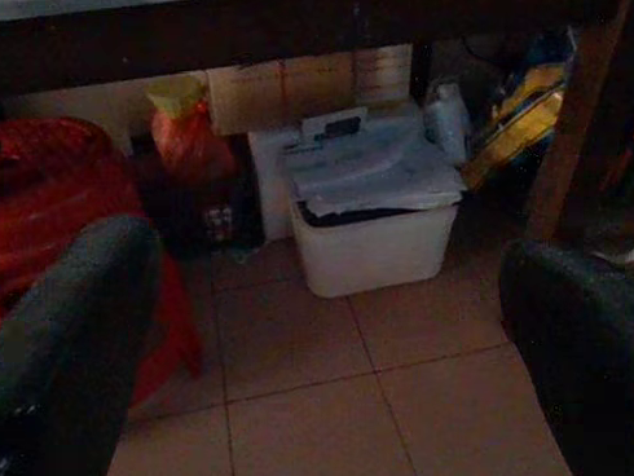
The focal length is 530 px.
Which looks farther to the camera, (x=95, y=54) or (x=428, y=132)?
(x=428, y=132)

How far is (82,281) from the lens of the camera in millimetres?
73

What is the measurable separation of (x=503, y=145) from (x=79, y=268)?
112.9 cm

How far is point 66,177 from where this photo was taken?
2.270ft

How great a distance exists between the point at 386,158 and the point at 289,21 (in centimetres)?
54.6

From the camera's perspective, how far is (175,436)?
0.901 meters

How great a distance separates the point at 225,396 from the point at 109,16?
69.1 centimetres

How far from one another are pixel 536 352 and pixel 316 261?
0.967 metres

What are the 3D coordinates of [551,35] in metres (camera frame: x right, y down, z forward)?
(0.467, -0.404, 1.043)

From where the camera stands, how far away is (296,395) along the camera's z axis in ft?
3.129

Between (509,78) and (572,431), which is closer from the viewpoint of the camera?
(572,431)

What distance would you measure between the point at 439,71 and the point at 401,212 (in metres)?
0.508

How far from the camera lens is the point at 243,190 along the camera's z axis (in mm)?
1220

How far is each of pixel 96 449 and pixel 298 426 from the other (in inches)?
34.99

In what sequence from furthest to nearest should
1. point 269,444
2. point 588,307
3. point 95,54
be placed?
point 269,444, point 95,54, point 588,307

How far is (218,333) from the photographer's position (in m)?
1.061

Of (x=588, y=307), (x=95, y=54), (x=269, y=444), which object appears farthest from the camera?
(x=269, y=444)

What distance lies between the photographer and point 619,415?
7.0cm

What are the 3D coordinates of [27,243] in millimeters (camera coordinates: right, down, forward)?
(-369, 8, 650)

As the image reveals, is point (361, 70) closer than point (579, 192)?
No

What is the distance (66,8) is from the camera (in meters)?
0.436

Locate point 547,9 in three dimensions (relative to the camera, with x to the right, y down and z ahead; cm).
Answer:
(25.4, -25.2, 57.4)

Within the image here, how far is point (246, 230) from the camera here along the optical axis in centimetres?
127.5
